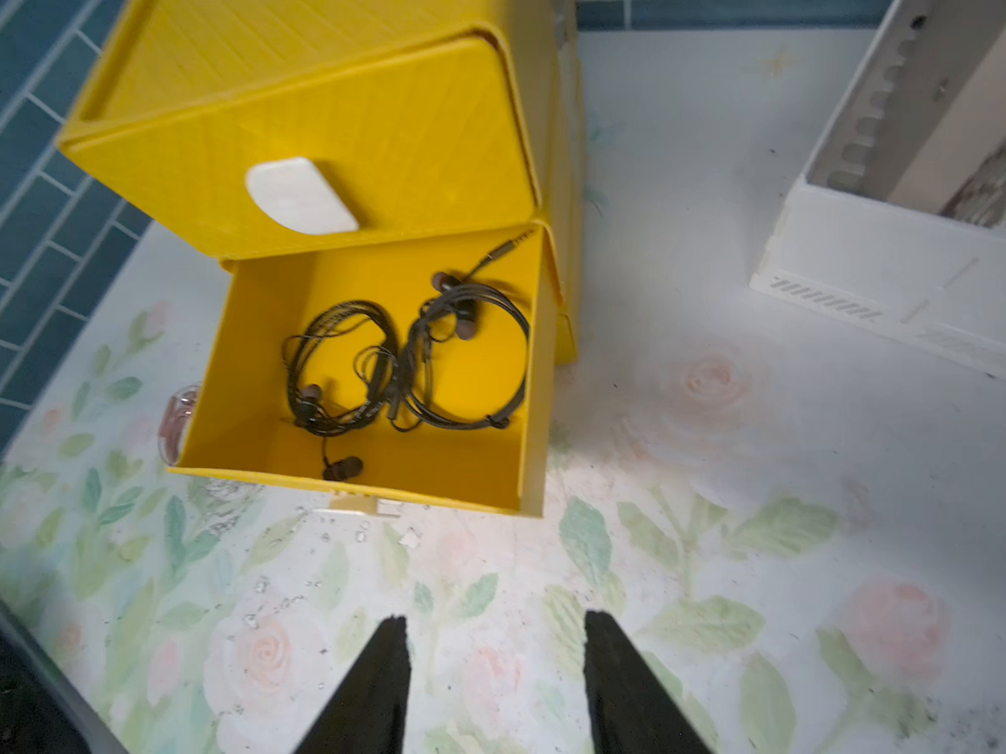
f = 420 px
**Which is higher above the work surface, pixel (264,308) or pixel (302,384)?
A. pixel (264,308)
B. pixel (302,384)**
A

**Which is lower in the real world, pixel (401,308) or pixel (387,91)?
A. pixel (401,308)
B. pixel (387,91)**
A

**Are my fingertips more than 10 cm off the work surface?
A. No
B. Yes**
B

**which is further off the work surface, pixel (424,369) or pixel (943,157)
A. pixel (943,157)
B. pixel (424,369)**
A

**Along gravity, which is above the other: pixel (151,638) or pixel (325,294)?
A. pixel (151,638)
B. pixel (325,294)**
B

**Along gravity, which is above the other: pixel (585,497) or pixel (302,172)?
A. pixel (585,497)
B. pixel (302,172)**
B

